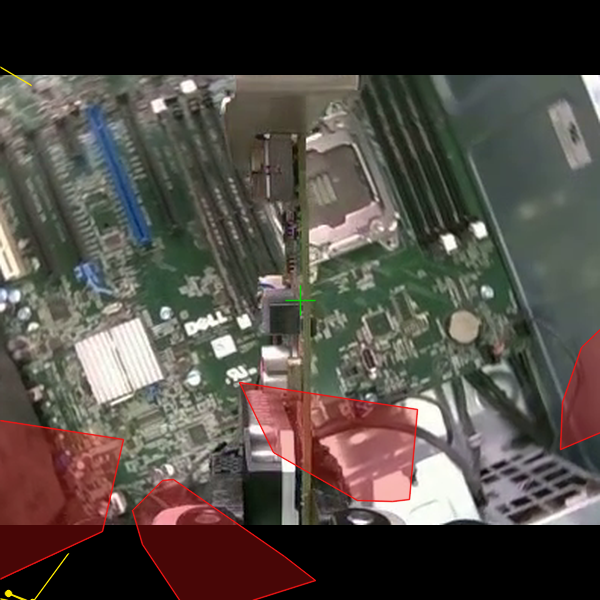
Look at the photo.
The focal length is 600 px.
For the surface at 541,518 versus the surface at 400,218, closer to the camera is the surface at 541,518.
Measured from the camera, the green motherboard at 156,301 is 36.9 cm away.
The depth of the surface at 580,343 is 34.6 cm.
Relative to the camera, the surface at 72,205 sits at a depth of 36.2 cm.
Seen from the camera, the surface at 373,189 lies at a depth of 37.9 cm.
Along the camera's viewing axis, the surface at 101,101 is 36.3 cm out.
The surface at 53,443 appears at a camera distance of 36.2 cm.
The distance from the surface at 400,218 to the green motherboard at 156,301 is 16.3 cm.
